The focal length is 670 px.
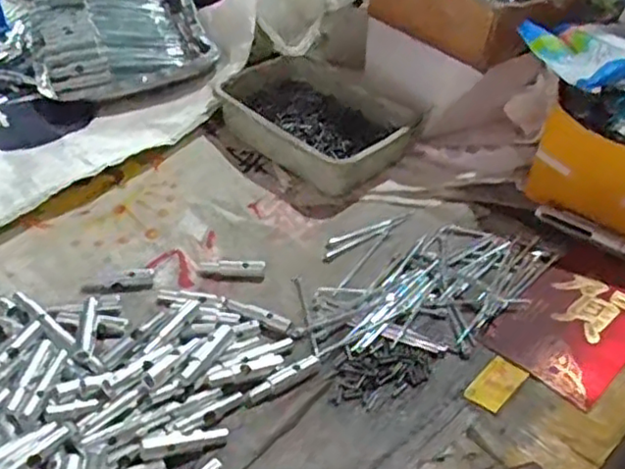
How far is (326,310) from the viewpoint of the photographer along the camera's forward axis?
1.595 feet

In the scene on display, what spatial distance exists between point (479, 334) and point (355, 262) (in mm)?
113

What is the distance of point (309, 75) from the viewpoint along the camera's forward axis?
0.71 metres

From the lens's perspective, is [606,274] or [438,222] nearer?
[606,274]

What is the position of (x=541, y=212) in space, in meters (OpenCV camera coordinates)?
(0.198, -0.019, 0.575)

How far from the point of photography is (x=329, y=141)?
0.64 m

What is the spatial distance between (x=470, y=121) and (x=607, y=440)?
357mm

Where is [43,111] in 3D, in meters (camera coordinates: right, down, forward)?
(-0.267, -0.122, 0.675)

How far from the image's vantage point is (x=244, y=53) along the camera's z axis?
686mm

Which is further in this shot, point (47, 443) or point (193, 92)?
point (193, 92)

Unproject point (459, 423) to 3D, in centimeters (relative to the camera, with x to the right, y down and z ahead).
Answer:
(9.3, 11.9, 42.0)

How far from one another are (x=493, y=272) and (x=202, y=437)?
0.26 m

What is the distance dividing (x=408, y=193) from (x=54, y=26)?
425mm

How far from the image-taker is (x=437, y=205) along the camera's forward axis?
60.1 cm

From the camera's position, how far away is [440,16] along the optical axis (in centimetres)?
60.0

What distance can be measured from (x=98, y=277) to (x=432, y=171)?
0.32 m

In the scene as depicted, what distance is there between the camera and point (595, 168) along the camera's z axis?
53.3 centimetres

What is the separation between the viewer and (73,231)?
1.798 ft

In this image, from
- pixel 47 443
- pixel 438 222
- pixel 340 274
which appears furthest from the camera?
pixel 438 222

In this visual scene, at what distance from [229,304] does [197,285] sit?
3.7 centimetres

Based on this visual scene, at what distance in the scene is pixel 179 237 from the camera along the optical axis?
547mm

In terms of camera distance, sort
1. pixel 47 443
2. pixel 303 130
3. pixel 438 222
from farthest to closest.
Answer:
1. pixel 303 130
2. pixel 438 222
3. pixel 47 443
